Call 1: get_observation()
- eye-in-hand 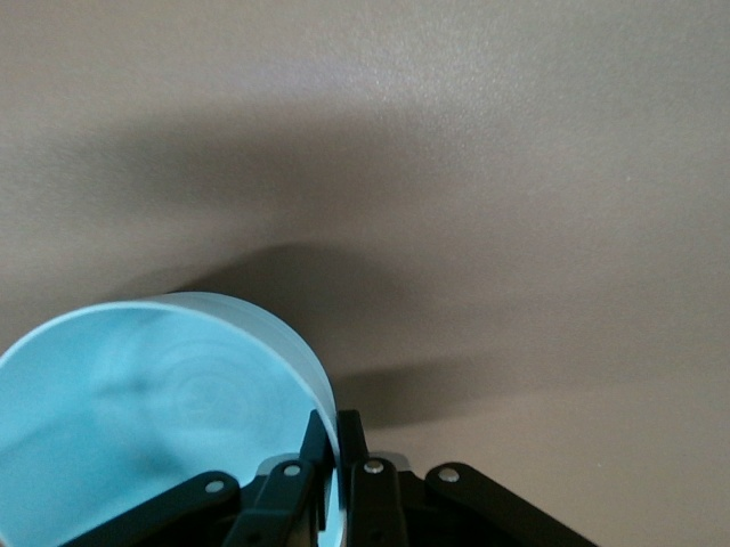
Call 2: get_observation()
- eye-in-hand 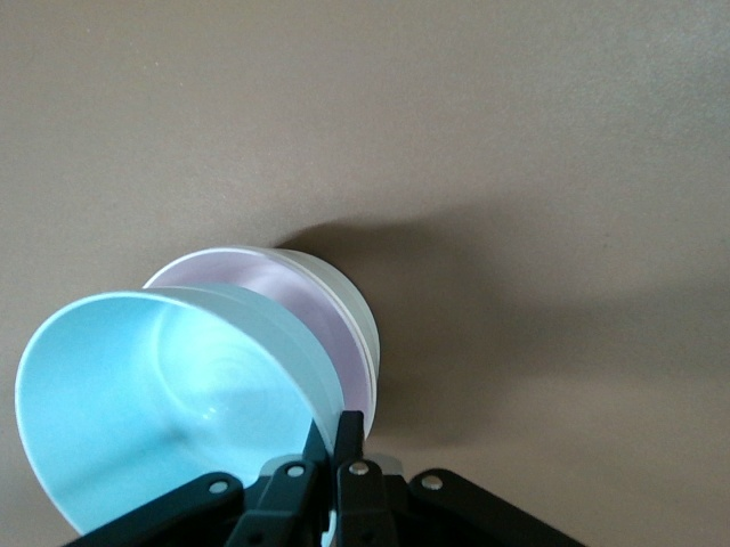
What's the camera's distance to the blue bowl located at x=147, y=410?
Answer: 182 millimeters
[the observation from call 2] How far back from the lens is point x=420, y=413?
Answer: 228 millimeters
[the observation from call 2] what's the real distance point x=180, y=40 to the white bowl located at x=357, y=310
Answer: 160 millimeters
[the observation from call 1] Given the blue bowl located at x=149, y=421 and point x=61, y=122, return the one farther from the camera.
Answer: the blue bowl located at x=149, y=421
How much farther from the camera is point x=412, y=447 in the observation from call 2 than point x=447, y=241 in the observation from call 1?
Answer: 72 millimeters
